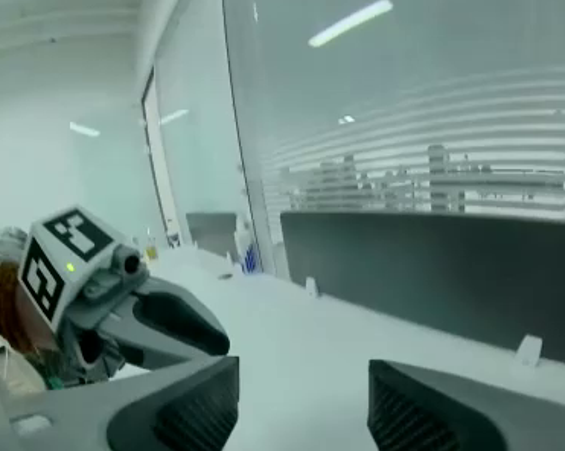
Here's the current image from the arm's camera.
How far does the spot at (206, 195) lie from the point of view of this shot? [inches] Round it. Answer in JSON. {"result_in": 46}
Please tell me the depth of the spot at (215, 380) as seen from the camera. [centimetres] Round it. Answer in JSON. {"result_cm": 7}
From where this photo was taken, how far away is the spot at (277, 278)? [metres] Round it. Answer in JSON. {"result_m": 0.83}
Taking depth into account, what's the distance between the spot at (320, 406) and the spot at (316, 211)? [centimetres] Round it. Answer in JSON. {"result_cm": 45}
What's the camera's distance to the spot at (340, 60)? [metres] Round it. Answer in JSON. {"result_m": 0.46}
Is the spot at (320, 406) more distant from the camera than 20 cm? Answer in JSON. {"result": true}
